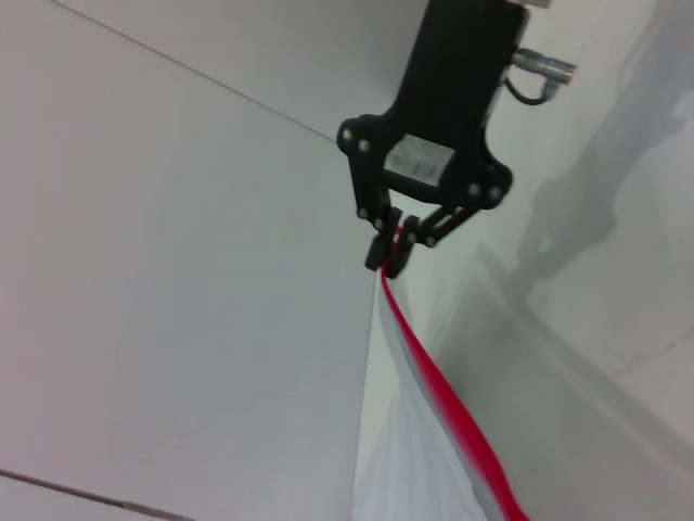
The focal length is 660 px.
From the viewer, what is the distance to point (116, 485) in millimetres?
457

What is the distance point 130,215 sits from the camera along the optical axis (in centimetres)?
55.4

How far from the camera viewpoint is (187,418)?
500 millimetres

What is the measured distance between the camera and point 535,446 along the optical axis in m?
0.357

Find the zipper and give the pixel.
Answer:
[450, 417]

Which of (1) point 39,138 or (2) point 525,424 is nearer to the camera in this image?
(2) point 525,424

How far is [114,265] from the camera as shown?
52.7 cm

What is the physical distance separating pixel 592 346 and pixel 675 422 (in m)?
0.069

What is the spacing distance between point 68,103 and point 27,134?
5.0cm

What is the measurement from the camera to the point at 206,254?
0.572 m

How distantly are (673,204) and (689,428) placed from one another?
115 mm

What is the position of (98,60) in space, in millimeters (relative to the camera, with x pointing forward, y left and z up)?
(607, 220, 185)

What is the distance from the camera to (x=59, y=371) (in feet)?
1.550

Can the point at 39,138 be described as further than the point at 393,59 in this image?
No

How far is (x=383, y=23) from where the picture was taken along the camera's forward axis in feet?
2.508

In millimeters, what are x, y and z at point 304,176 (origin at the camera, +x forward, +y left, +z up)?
(668, 36, 88)

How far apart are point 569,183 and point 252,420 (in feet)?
0.967
